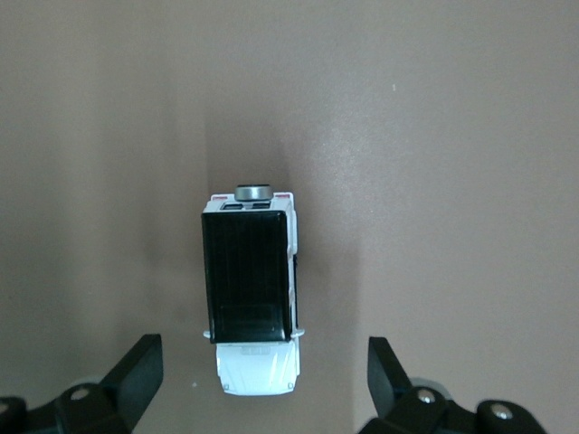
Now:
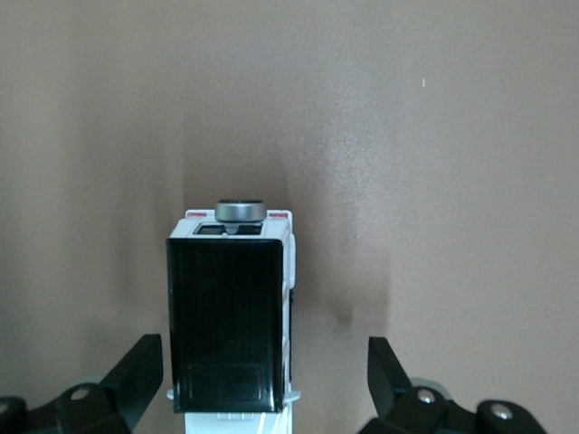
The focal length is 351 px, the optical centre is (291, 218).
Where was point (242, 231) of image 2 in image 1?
[255, 207]
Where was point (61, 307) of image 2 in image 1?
[114, 276]
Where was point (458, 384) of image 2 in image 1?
[431, 329]
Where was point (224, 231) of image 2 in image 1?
[243, 207]
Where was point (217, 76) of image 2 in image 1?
[230, 89]
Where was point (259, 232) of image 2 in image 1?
[268, 207]
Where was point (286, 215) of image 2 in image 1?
[288, 196]
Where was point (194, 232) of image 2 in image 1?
[221, 208]
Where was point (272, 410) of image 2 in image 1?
[283, 340]
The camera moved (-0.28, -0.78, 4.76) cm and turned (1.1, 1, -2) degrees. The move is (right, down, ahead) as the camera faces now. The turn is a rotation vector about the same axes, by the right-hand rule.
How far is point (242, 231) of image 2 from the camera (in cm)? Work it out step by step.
Match in image 1: (255, 207)
Lens distortion: small
Corrected for the turn = (255, 207) rotated by (-1.1, -1, 2) degrees = (249, 212)
Shift in y = 212 − 231 = -19 px
Pixels from centre = 212 − 218 = -6 px
Depth = (focal length × move down − pixels from centre × move ahead) ÷ shift = (351 × (-0.78) − (-6) × 4.76) ÷ (-19) = (-273.78 − (-28.56)) ÷ (-19) = -245.22 ÷ (-19) = 12.9 cm
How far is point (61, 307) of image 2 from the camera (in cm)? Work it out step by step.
Match in image 1: (114, 276)
Lens distortion: small
Corrected for the turn = (114, 276) rotated by (-1.1, -1, 2) degrees = (104, 277)
Shift in x = 104 − 61 = 43 px
Pixels from centre = 104 − 291 = -187 px
Depth = (focal length × move right − pixels from centre × move ahead) ÷ shift = (351 × (-0.28) − (-187) × 4.76) ÷ 43 = (-98.28 − (-890.12)) ÷ 43 = 791.84 ÷ 43 = 18.4 cm
